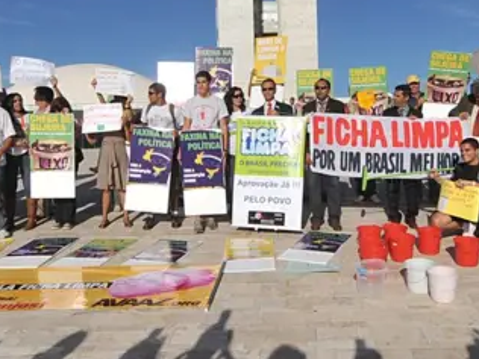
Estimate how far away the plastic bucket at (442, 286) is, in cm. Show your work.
Edges: (442, 264), (442, 304)
Physical size ~ 32.3 cm
Size in the image = 304 - 264 = 40 px
Focal length ~ 520 px
Distance = focal length * physical size / size in the image = 520 * 32.3 / 40 = 419.9 cm
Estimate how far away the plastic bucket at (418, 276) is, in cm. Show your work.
Edges: (418, 257), (418, 294)
Physical size ~ 32.3 cm
Size in the image = 294 - 257 = 37 px
Distance = focal length * physical size / size in the image = 520 * 32.3 / 37 = 453.9 cm
